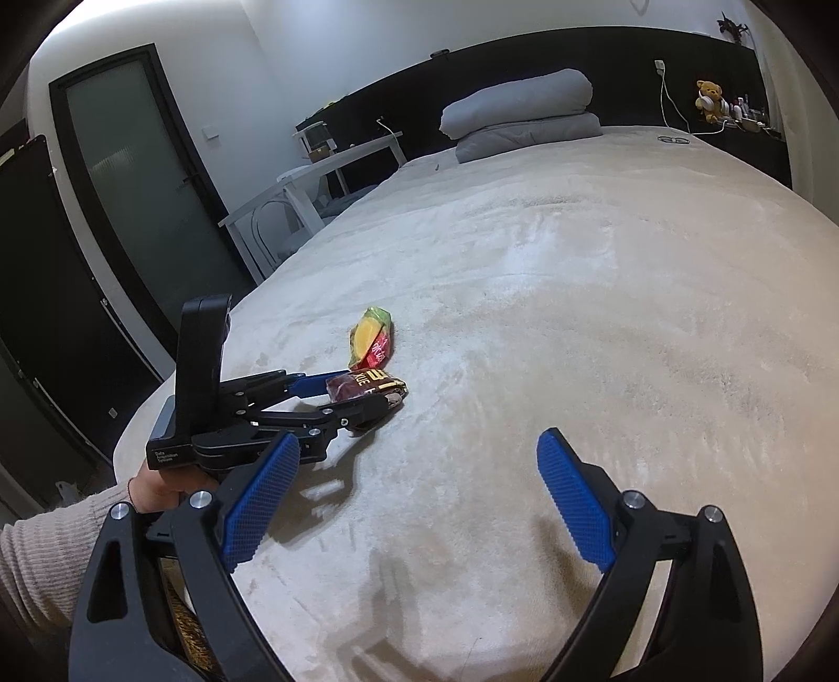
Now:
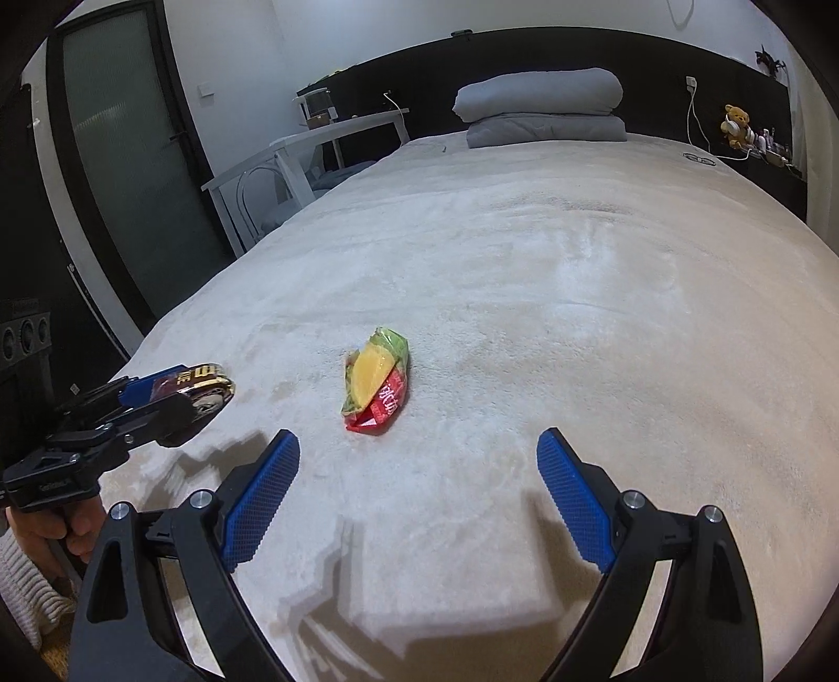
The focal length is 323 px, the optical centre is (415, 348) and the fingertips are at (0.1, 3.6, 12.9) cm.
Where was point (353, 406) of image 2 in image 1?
[355, 360]
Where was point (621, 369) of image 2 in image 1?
[537, 310]
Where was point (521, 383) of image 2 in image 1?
[466, 329]
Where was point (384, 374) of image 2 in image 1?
[374, 335]
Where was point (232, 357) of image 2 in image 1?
[268, 348]
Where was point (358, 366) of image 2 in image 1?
[357, 334]
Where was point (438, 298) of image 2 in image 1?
[416, 286]
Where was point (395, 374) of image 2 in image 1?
[381, 334]
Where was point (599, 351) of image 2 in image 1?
[521, 300]
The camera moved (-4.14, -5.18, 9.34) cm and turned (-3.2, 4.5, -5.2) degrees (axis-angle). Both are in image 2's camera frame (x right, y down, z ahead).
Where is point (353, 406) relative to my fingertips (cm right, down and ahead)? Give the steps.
Match in image 1: (355, 360)
Lens distortion: small
With the camera's turn undone = (355, 360) rotated by (3.2, -4.5, 5.2) degrees = (328, 335)
Parallax in y = 335 − 406 = -71 px
Pixels from centre = 335 − 348 = -13 px
Depth = (focal length × move down − pixels from centre × move ahead) / parallax = (323 × (-5.18) − (-13) × 9.34) / (-71) = (-1673.14 − (-121.42)) / (-71) = -1551.72 / (-71) = 21.9 cm
Right of the camera = (x − centre x) × depth / focal length = (353 − 415) × 21.9 / 323 = -4.2 cm
Down from the camera = (y − centre y) × depth / focal length = (406 − 348) × 21.9 / 323 = 3.9 cm
From the fingertips = (right, down, depth) − fingertips = (-4.2, 3.9, 21.9) − (0.1, 3.6, 12.9) = (-4.3, 0.3, 9.0) cm
Between the fingers? no
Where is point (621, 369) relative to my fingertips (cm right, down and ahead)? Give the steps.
Match in image 1: (537, 310)
Lens distortion: too large to triangulate
Depth by eye ≈ 18.1 cm
Right of the camera ≈ 13.6 cm
Down from the camera ≈ 1.4 cm
From the fingertips = (right, down, depth) − fingertips = (13.6, 1.4, 18.1) − (0.1, 3.6, 12.9) = (13.5, -2.2, 5.2) cm
Between the fingers? no
